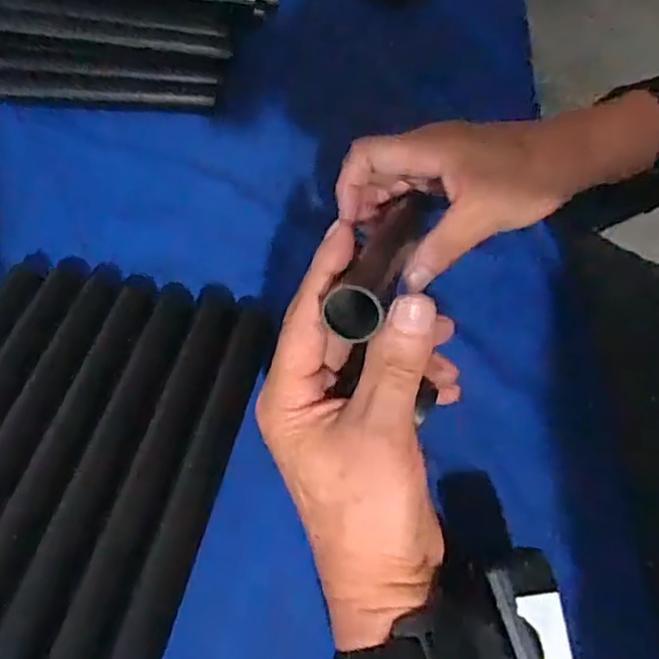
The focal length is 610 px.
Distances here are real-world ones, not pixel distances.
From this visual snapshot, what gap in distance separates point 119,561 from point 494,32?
0.65 meters

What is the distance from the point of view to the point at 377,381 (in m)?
0.25

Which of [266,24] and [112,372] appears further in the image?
[266,24]

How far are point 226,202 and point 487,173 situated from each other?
195 mm

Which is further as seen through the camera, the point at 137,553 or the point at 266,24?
the point at 266,24

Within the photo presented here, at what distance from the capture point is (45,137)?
1.468 feet

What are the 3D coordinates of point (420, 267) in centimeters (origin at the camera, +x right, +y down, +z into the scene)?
(4.6, -3.8, 35.8)

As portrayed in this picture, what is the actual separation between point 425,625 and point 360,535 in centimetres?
3.9

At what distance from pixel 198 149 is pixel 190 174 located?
0.03 metres

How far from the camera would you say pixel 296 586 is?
0.33 metres

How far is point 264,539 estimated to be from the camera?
331mm

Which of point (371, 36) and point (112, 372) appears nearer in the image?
point (112, 372)

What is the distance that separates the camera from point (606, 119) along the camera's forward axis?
1.161 ft

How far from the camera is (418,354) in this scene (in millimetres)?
256

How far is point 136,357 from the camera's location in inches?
13.55

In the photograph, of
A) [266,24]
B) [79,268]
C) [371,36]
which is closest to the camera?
[79,268]

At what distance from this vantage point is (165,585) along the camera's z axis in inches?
12.08

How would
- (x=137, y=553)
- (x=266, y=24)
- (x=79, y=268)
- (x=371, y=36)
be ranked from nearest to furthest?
(x=137, y=553) < (x=79, y=268) < (x=266, y=24) < (x=371, y=36)

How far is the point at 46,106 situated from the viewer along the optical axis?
0.47 meters

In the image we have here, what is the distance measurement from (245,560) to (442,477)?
0.11 metres

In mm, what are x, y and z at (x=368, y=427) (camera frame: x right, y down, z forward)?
(11, 36, 252)

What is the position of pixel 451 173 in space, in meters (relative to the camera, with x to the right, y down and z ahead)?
(0.062, -0.088, 0.340)

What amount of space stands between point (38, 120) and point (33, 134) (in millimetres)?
19
